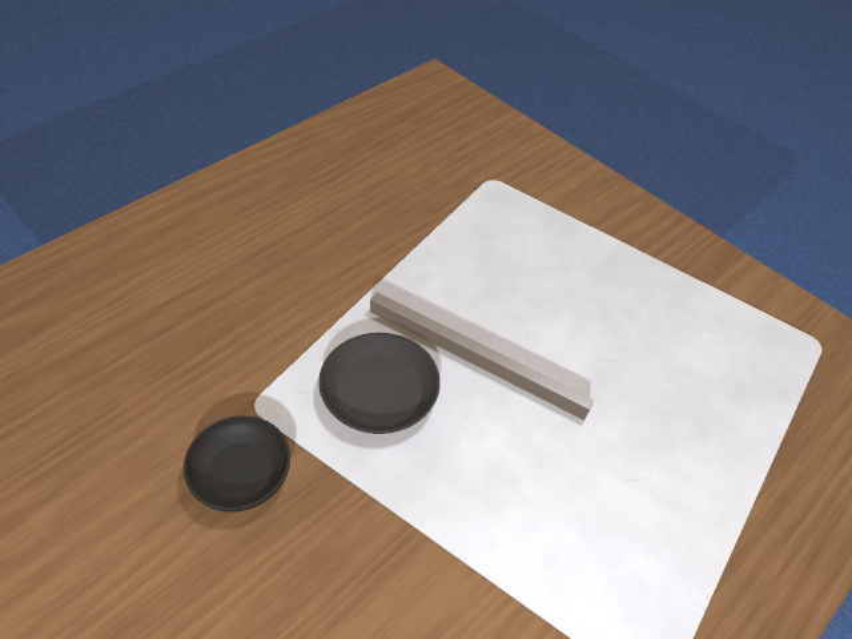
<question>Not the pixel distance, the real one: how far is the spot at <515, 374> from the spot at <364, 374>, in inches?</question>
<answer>5 inches.</answer>
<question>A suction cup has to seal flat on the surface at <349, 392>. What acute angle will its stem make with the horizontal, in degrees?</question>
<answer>90°.</answer>
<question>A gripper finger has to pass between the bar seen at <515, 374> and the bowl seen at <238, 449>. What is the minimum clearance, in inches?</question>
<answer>6 inches.</answer>
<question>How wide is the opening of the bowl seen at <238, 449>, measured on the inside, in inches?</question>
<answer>3 inches.</answer>
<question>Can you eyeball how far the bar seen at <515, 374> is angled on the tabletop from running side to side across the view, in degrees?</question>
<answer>31°.</answer>
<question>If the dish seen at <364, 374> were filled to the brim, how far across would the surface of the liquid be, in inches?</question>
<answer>4 inches.</answer>
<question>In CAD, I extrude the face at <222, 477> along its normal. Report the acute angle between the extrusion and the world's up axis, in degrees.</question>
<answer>0°.</answer>
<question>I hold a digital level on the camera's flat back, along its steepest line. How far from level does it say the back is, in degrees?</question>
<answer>39°.</answer>
